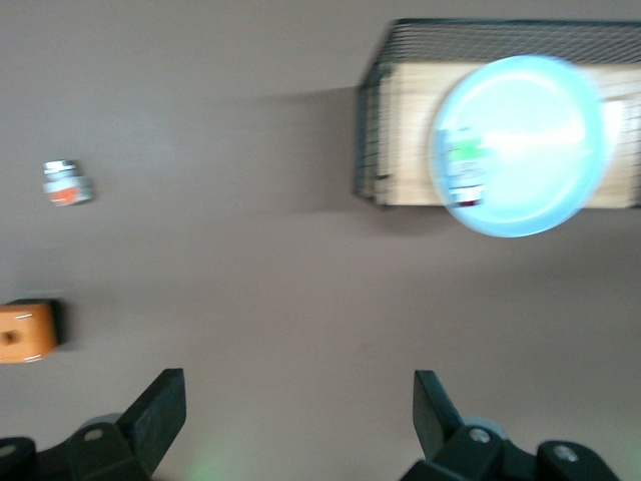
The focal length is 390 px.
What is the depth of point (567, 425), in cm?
66.1
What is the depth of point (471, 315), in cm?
62.0
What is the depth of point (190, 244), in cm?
59.5
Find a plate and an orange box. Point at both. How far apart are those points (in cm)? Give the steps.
Plate: at (519, 144), depth ≈ 41.9 cm
Orange box: at (27, 323), depth ≈ 55.1 cm
Difference in the image plane ≈ 67.4 cm
Depth difference = 55.1 − 41.9 = 13.2 cm
Straight-line distance = √(difference in the image plane² + depth difference²) = √(67.4² + 13.2²) = 68.7 cm
